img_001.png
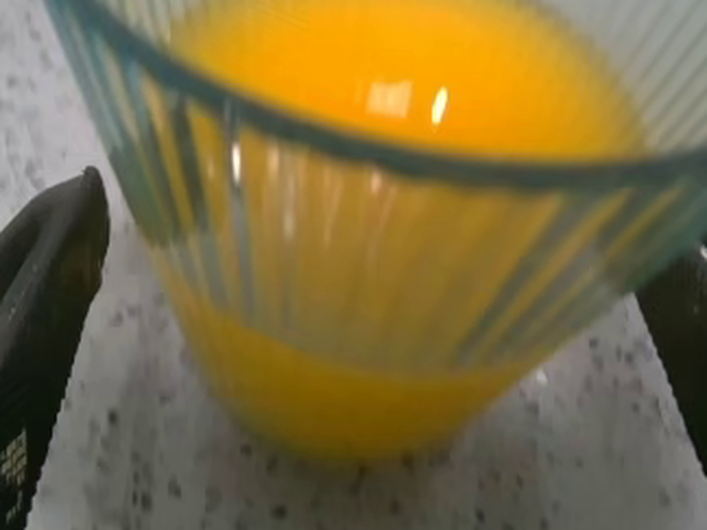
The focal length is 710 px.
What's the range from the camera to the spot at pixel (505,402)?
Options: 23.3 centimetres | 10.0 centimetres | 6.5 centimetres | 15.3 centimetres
15.3 centimetres
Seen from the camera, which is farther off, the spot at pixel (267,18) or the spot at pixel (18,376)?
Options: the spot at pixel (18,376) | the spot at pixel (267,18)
the spot at pixel (267,18)
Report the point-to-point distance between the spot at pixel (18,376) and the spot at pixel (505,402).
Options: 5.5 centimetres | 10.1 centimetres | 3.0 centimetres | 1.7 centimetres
10.1 centimetres
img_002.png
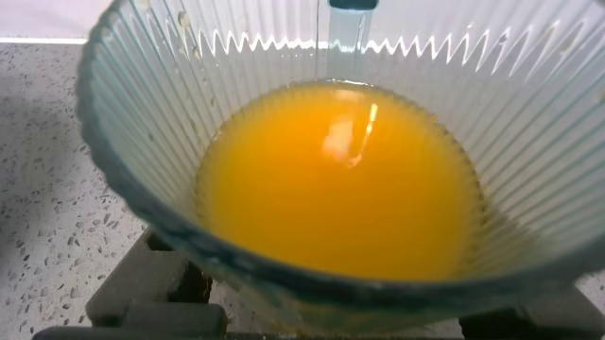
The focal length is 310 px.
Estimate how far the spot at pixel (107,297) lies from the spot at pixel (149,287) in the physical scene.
0.8 centimetres
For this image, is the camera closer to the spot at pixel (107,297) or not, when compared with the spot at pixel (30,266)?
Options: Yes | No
Yes
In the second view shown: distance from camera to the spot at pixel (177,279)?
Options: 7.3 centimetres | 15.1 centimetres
7.3 centimetres
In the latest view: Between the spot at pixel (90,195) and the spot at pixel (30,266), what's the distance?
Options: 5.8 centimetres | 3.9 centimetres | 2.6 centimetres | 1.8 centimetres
3.9 centimetres
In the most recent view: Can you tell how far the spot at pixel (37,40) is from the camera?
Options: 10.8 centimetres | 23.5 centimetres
23.5 centimetres
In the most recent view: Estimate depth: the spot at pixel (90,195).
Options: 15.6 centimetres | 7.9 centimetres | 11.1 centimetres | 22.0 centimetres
15.6 centimetres
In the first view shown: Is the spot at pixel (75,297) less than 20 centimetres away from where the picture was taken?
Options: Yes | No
Yes
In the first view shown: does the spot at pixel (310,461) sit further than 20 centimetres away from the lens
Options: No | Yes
No
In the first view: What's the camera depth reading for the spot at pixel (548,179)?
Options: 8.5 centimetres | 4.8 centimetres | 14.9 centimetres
4.8 centimetres
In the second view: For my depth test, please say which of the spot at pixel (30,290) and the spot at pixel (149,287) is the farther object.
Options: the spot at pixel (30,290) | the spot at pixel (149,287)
the spot at pixel (30,290)
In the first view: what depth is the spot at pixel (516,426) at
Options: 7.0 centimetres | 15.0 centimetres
15.0 centimetres
